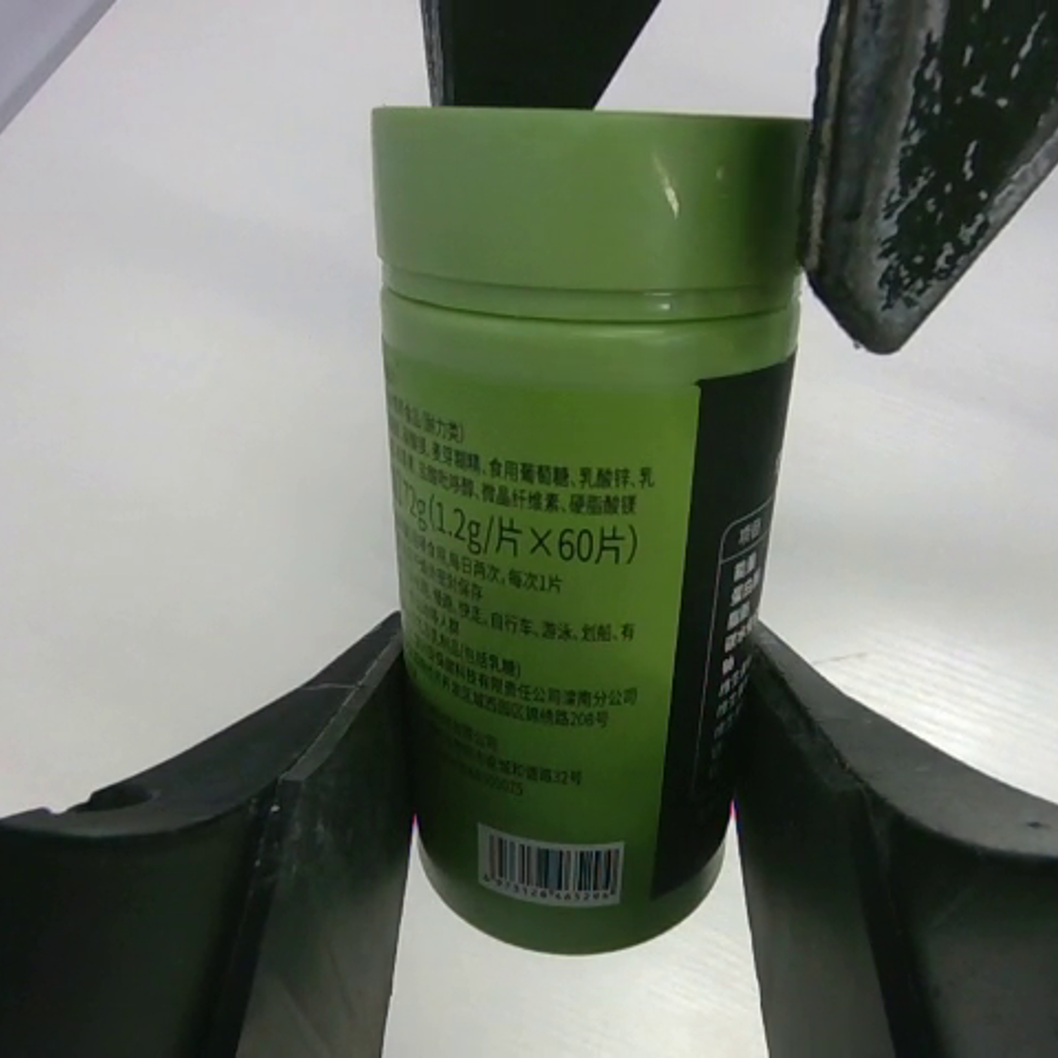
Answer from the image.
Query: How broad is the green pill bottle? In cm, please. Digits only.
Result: 4.4
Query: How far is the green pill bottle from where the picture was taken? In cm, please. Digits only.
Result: 7.8
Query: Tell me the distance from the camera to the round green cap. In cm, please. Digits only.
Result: 7.6
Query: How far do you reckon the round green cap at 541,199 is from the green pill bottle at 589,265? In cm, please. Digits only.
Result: 0.7
